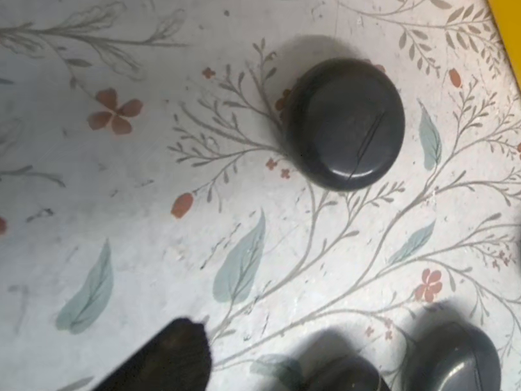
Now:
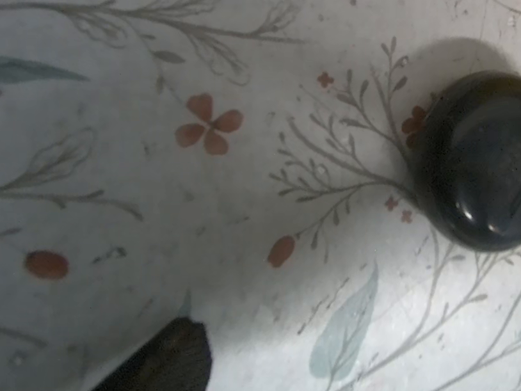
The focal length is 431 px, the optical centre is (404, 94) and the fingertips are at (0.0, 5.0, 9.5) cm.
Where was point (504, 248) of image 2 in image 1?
[361, 191]
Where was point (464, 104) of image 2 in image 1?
[317, 82]
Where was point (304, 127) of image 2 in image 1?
[193, 109]
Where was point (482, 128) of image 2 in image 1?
[331, 98]
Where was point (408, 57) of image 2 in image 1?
[276, 52]
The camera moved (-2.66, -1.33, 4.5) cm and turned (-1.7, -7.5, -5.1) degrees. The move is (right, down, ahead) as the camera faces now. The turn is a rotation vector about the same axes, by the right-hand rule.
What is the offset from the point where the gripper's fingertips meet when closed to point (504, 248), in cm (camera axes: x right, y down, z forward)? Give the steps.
Same point in image 1: (361, 191)
Lens distortion: small
Without the rotation = (361, 191) rotated by (1.7, 7.5, 5.1) degrees = (410, 175)
Shift in x = 410 - 504 = -94 px
Pixels from centre = 410 - 404 = 6 px
Depth = (focal length × move right - pixels from centre × move ahead) / shift = (431 × (-2.66) - 6 × 4.5) / (-94) = (-1146.46 - 27) / (-94) = -1173.46 / (-94) = 12.5 cm
Right of the camera ≈ 2.9 cm
Down from the camera ≈ 4.2 cm
From the fingertips = (right, down, depth) - fingertips = (2.9, 4.2, 12.5) - (0.0, 5.0, 9.5) = (2.9, -0.8, 3.0) cm
If I closed now, would that point be between the fingertips? no
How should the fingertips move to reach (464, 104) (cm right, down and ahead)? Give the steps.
Same point in image 1: (317, 82)
Lens distortion: small
Without the rotation = (317, 82) rotated by (1.7, 7.5, 5.1) degrees = (376, 64)
Shift in x = 376 - 464 = -88 px
Pixels from centre = 376 - 404 = -28 px
Depth = (focal length × move right - pixels from centre × move ahead) / shift = (431 × (-2.66) - (-28) × 4.5) / (-88) = (-1146.46 - (-126)) / (-88) = -1020.46 / (-88) = 11.6 cm
Right of the camera = (x - centre x) × depth / focal length = (464 - 404) × 11.6 / 431 = 1.6 cm
Down from the camera = (y - centre y) × depth / focal length = (104 - 94) × 11.6 / 431 = 0.3 cm
From the fingertips = (right, down, depth) - fingertips = (1.6, 0.3, 11.6) - (0.0, 5.0, 9.5) = (1.6, -4.7, 2.1) cm
If I closed now, would that point be between the fingertips? no
